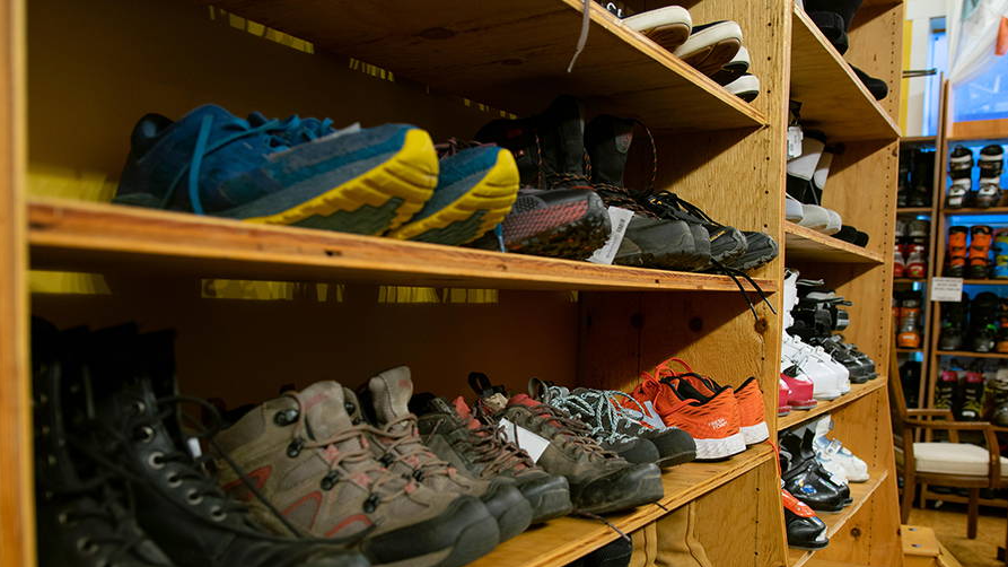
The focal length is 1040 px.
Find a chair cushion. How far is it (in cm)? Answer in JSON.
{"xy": [958, 459], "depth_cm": 414.0}
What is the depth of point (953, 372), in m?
5.24
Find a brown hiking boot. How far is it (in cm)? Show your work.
Location: (350, 488)
Opposite edges: (239, 420), (472, 560)
Size in pixels = √((472 − 239)² + (560 − 420)²) = 272 px
Physical size ≈ 28.2 cm
Distance from the camera = focal length × physical size / size in pixels = 1040 × 28.2 / 272 = 107.8 cm
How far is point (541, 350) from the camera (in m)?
2.04
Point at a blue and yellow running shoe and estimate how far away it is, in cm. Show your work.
Location: (281, 171)
Opposite edges: (128, 162), (435, 180)
Size in pixels = √((435 − 128)² + (180 − 162)²) = 308 px
Physical size ≈ 29.0 cm
Distance from the camera = focal length × physical size / size in pixels = 1040 × 29.0 / 308 = 97.9 cm
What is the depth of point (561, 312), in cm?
209.8
